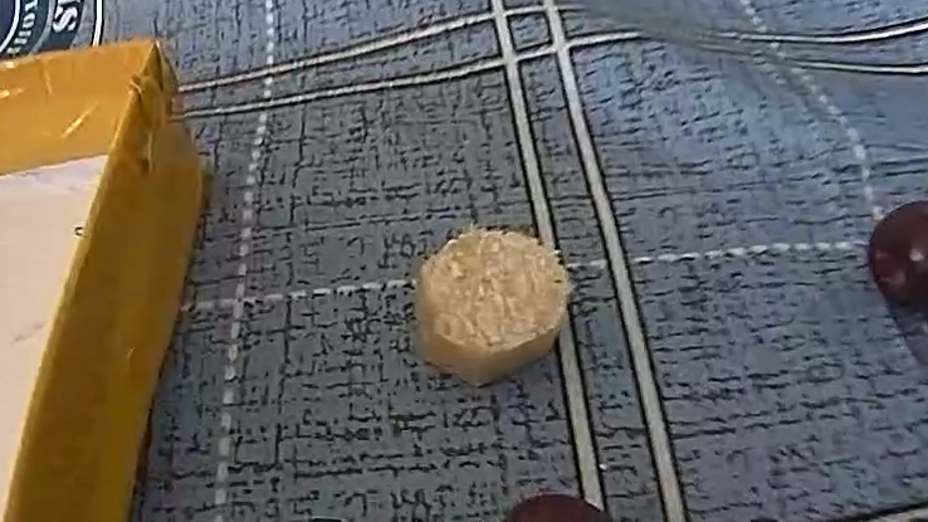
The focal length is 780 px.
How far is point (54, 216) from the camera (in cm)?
17.7
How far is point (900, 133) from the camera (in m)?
0.193
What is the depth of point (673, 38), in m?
0.205
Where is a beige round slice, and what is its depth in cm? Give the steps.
Pixel: (489, 288)
Edge pixels: (415, 306), (567, 306)
Apparent size = 567 - 415 = 152 px
Real size: about 2.9 cm
Depth = focal length * real size / apparent size = 780 * 2.9 / 152 = 14.9 cm
